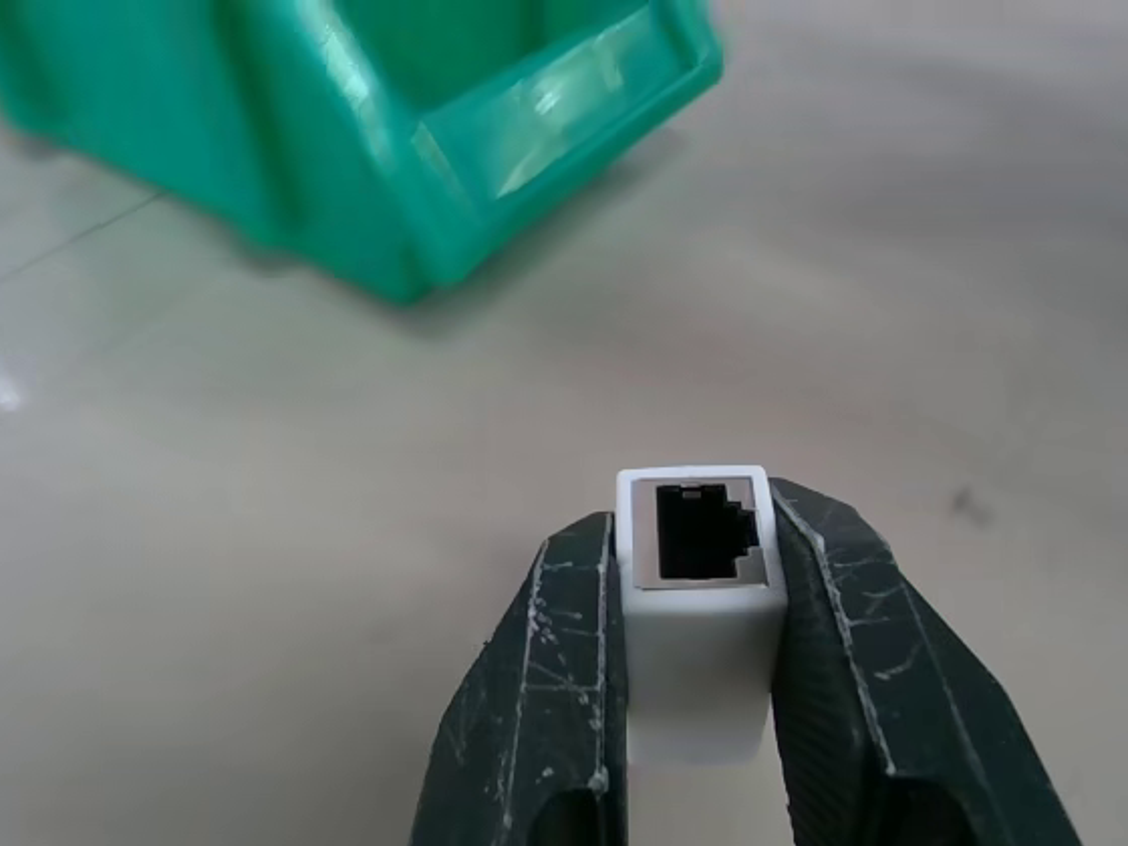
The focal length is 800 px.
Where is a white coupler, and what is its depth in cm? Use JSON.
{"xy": [693, 643], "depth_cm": 8.2}
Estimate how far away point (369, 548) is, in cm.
13.2
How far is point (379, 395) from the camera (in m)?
0.160
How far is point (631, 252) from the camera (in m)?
0.200
